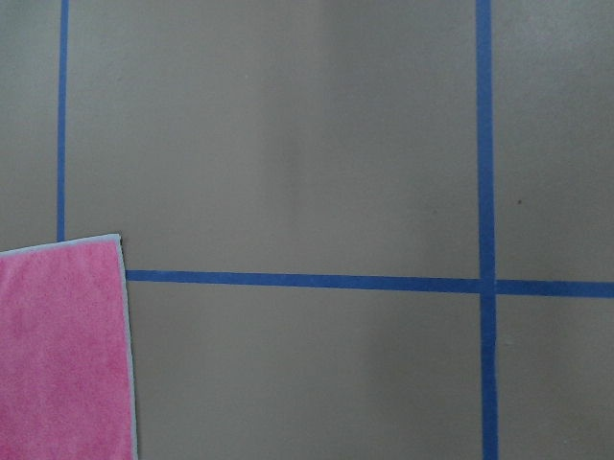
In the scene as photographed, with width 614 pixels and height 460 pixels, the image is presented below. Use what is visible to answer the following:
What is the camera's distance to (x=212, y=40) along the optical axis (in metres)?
0.379

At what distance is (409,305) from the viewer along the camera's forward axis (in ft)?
1.038

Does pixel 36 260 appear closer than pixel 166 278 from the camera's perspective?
No

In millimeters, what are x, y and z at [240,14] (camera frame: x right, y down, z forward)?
(-56, -179, 369)

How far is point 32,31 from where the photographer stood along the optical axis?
1.512 feet

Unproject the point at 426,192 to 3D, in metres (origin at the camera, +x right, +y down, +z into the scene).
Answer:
(0.084, -0.026, 0.313)

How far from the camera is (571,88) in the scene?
0.920ft

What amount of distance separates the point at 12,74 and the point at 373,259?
435mm

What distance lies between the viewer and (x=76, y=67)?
437 mm

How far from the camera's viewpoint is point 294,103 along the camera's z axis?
13.79 inches

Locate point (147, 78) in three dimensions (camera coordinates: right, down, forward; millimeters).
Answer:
(-146, -138, 404)

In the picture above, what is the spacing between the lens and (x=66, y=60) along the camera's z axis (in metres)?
0.442

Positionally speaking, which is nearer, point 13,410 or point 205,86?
point 205,86

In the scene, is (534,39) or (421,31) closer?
(534,39)

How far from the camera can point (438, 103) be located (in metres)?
0.310

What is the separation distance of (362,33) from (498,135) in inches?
4.96

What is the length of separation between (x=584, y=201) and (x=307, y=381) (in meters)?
0.231

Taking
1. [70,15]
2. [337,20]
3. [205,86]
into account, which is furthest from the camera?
[70,15]

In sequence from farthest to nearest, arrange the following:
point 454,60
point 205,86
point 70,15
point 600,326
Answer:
point 70,15 → point 205,86 → point 454,60 → point 600,326

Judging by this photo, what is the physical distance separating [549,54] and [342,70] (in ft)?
0.459

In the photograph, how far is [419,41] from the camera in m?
0.315

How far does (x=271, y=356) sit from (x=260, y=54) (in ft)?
0.809

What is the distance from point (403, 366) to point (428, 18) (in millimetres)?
249
